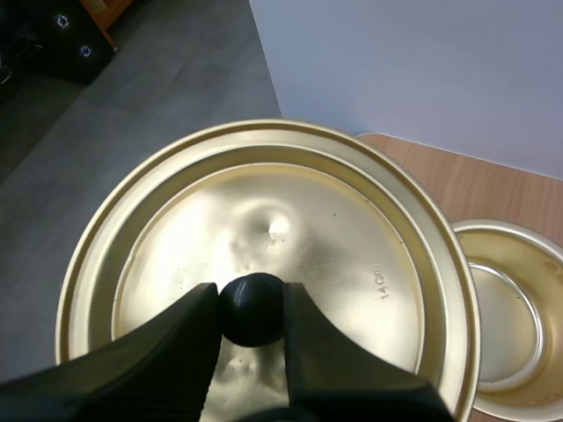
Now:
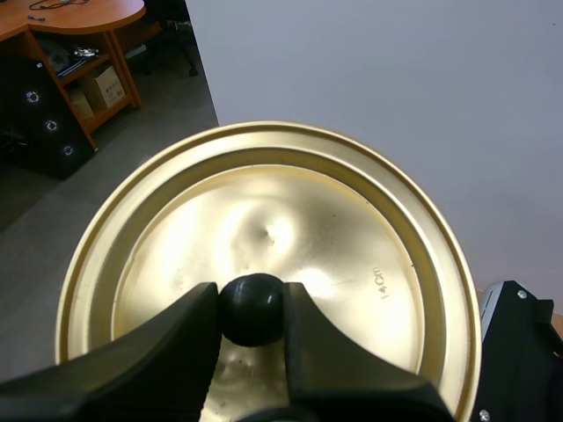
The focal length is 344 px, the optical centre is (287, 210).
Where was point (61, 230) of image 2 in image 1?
[92, 139]
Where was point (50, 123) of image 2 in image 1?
[60, 18]
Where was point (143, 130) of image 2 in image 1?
[163, 23]
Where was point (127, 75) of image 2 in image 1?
out of view
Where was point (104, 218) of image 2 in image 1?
moved
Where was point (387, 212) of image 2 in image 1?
moved
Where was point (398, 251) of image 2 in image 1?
moved
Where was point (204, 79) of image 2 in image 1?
out of view
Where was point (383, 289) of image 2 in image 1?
moved
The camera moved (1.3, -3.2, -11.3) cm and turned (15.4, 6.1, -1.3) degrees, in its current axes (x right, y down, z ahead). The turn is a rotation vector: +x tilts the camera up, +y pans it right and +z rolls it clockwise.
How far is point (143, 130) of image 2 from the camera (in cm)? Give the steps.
Match in image 1: (163, 23)
Lens distortion: small
Corrected for the turn = (163, 23) rotated by (-15.4, -6.1, 1.3) degrees = (138, 122)
Parallax in y = 122 - 130 = -8 px, too small to triangulate
Depth ≈ 222.0 cm
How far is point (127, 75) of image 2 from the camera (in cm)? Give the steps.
Match in image 1: out of view, so can't triangulate
Depth ≈ 228.8 cm
